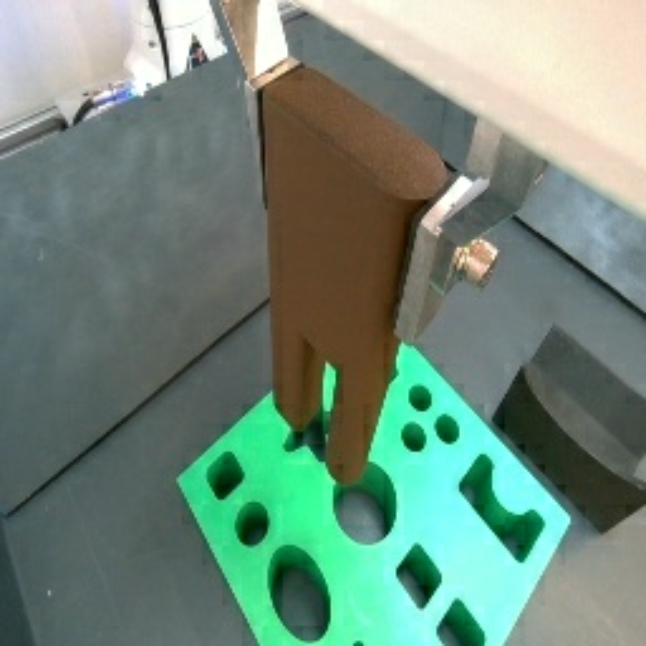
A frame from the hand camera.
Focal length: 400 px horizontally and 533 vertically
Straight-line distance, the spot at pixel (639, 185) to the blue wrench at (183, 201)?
There isn't a blue wrench in this view.

